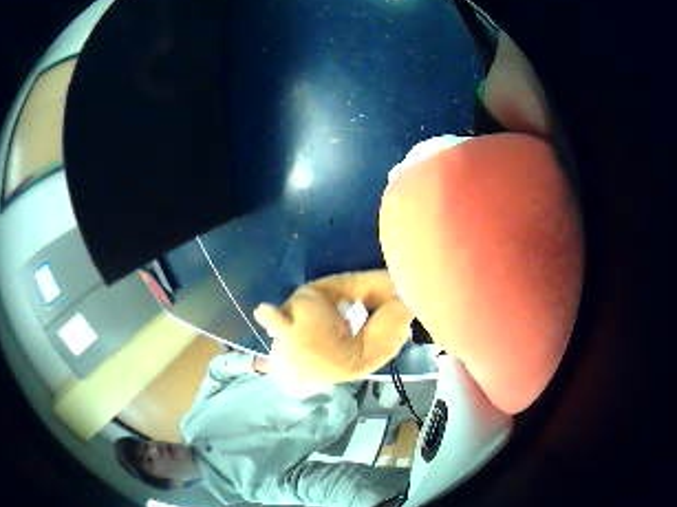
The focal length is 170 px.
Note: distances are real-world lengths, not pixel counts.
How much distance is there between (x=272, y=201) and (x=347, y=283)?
10.7 cm

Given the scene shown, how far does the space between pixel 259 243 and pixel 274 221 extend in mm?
39

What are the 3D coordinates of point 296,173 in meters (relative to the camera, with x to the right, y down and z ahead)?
(-0.034, -0.070, 0.135)

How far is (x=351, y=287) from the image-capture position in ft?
0.518

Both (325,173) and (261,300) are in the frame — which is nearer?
(325,173)

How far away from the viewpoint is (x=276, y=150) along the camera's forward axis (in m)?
0.129

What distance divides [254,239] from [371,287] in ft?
0.447

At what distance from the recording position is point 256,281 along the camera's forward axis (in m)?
0.218

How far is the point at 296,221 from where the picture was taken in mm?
159

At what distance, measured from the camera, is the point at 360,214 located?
0.479 feet

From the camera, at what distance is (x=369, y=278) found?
157 millimetres

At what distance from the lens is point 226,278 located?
0.237 meters

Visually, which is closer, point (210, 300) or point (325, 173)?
point (325, 173)

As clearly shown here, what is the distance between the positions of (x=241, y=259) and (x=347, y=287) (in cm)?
14.3

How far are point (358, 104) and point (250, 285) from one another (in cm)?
25.3

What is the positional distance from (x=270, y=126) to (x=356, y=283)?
162 mm

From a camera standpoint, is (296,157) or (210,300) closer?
(296,157)

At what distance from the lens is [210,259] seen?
22.1 cm

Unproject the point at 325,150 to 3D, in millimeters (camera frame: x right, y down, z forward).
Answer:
(-7, -82, 123)

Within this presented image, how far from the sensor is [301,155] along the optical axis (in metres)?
0.127

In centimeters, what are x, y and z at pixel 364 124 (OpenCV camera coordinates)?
(2.6, -9.7, 11.1)
